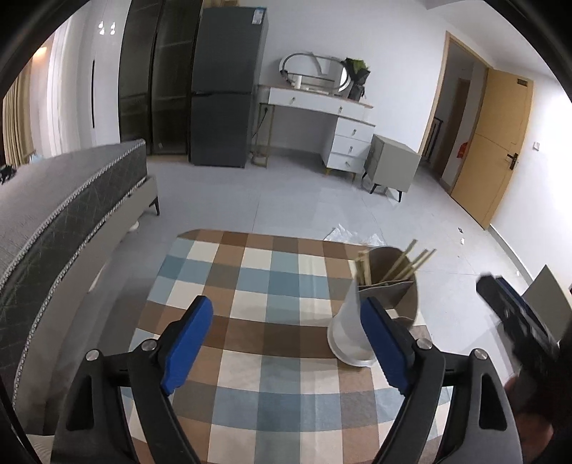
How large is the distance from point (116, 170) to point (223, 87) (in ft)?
3.509

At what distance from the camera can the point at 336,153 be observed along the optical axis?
1.704 m

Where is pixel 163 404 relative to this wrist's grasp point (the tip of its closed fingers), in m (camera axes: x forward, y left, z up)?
(-0.086, 0.035, -0.012)

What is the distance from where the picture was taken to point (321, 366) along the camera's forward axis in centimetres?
31.3

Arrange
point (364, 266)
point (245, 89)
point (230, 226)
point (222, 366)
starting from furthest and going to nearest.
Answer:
point (245, 89) > point (230, 226) > point (222, 366) > point (364, 266)

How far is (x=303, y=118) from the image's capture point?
1935 mm

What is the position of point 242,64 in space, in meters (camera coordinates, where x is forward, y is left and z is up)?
(1.159, 0.301, 1.276)

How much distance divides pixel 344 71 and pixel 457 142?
2.101 metres

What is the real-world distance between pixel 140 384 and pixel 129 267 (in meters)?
0.977

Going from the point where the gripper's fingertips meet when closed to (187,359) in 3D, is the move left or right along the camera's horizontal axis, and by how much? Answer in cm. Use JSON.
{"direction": "left", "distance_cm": 4.1}

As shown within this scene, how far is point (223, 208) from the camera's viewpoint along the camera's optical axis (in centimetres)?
124.7

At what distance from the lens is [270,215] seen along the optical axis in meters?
1.267

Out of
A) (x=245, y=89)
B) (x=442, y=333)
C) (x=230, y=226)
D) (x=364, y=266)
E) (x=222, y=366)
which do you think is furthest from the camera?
(x=245, y=89)

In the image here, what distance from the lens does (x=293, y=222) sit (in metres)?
1.242

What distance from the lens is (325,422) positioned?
0.238m

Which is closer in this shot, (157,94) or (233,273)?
(233,273)

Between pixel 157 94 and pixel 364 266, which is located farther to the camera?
pixel 157 94

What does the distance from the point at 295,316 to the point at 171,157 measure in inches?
75.26

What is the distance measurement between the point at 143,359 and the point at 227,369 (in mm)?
275

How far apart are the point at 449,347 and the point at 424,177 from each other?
2806mm

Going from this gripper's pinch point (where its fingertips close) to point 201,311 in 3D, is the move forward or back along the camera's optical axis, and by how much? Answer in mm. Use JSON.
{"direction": "back", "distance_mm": 32}

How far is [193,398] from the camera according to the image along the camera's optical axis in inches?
9.43

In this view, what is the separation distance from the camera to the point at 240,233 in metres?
0.540

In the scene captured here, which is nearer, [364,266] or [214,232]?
[364,266]

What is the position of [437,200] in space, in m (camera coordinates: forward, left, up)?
(2.065, -1.750, 0.500)

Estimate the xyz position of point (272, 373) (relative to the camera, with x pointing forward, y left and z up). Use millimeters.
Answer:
(294, 19, -199)

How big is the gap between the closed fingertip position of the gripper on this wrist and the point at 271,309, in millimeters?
273
